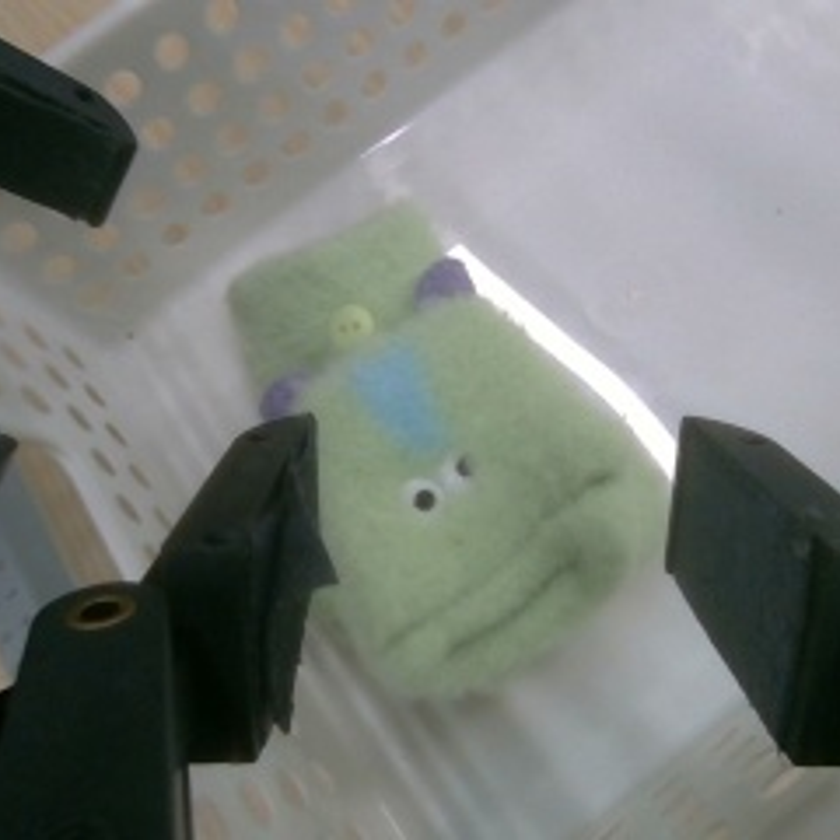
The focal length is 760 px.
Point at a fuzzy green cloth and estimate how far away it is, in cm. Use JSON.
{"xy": [491, 481], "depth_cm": 15.8}
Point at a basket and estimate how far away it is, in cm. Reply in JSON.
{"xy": [817, 201], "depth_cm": 21.2}
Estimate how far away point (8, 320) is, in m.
0.195
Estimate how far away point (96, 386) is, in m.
0.224
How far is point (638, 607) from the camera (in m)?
0.188
